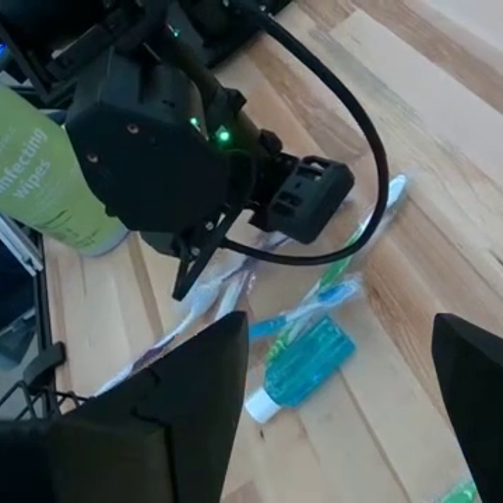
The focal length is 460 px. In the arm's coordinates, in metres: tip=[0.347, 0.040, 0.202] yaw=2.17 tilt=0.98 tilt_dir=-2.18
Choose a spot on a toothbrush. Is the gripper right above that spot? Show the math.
Toothbrush: at (336, 294)
Spot straight below the gripper: (482, 444)
Error right in the picture ≈ -0.084 m
Error up in the picture ≈ 0.112 m
Picture right, in the arm's axes = (cos(yaw), sin(yaw)) = (cos(2.17), sin(2.17)) = (-0.564, 0.826)
Picture up, in the arm's axes = (-sin(yaw), cos(yaw)) = (-0.826, -0.564)
Move = error right · picture right + error up · picture up = -0.084 · (-0.564, 0.826) + 0.112 · (-0.826, -0.564) = (-0.045, -0.133) m
Target = tip + move = (0.347, 0.040) + (-0.045, -0.133) = (0.302, -0.093) m
Distance to move = √((-0.045)² + (-0.133)²) = 0.140 m
Lined up (within 0.02 m)? 0.140 ≥ 0.02, so no
